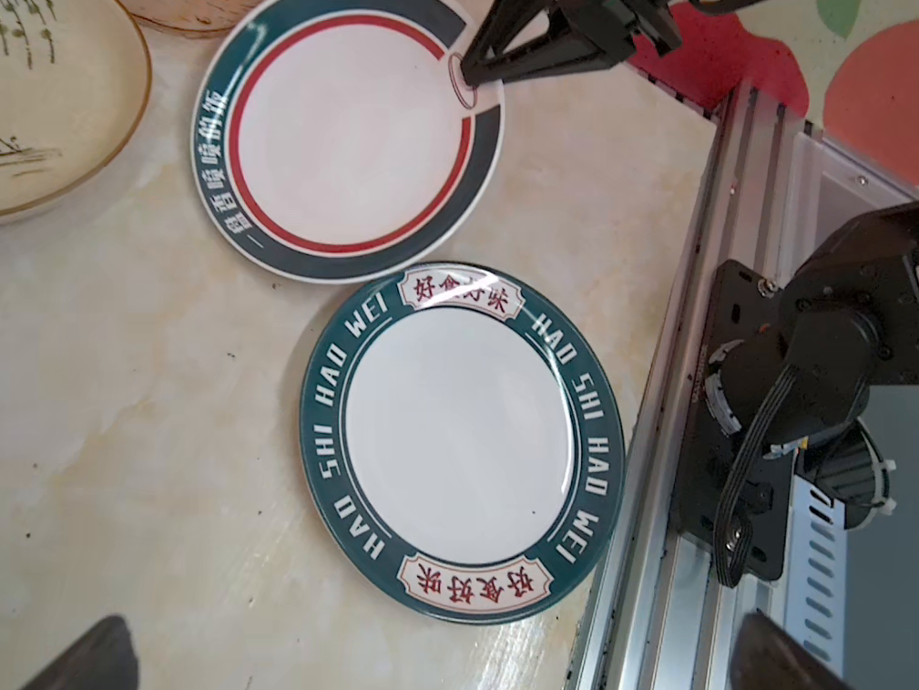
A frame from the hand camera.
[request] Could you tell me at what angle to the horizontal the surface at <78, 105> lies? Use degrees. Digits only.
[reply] 2
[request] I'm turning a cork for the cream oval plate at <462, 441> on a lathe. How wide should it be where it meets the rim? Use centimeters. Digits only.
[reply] 16.4
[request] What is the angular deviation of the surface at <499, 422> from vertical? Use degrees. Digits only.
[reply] 89
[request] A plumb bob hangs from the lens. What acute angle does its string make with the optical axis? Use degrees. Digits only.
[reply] 30
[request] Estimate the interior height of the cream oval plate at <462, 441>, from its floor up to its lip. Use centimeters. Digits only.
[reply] 1.2
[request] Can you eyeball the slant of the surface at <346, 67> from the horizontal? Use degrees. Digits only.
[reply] 27
